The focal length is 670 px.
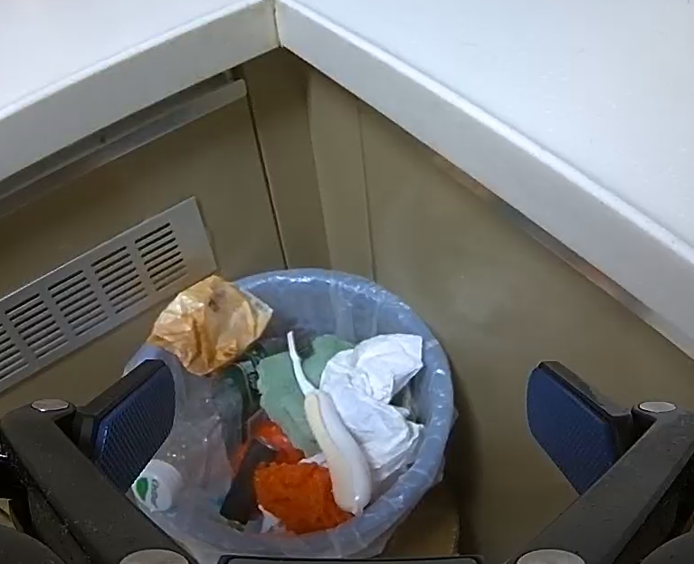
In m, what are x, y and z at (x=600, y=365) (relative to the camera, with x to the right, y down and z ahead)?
(0.133, 0.046, 0.339)

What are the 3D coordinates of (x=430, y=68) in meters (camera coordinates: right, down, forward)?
(0.042, -0.105, 0.322)

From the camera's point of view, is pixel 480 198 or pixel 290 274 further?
pixel 290 274

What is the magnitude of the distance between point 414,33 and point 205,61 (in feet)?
0.421

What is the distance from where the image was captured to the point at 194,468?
1.528ft

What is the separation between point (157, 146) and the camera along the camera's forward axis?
427 millimetres

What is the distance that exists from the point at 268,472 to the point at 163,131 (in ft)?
0.760

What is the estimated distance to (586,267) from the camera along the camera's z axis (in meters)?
0.305

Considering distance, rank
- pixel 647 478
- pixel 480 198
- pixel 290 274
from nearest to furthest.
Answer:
1. pixel 647 478
2. pixel 480 198
3. pixel 290 274

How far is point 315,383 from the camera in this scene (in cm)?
49.7

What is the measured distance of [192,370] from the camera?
0.490 m

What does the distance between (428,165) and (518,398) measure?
6.62 inches

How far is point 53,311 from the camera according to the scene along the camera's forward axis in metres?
0.456

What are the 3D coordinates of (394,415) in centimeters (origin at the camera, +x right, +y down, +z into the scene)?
(3.2, 9.1, 45.0)

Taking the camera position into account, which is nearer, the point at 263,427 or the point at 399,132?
the point at 399,132

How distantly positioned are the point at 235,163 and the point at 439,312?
0.181 m

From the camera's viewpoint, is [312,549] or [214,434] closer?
[312,549]

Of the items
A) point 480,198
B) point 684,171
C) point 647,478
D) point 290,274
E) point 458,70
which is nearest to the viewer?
point 647,478

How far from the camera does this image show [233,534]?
43.0cm

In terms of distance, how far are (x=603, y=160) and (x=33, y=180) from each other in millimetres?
320

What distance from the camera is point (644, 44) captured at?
324 millimetres

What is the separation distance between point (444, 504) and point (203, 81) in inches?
16.55

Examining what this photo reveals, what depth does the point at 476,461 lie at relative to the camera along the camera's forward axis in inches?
21.03
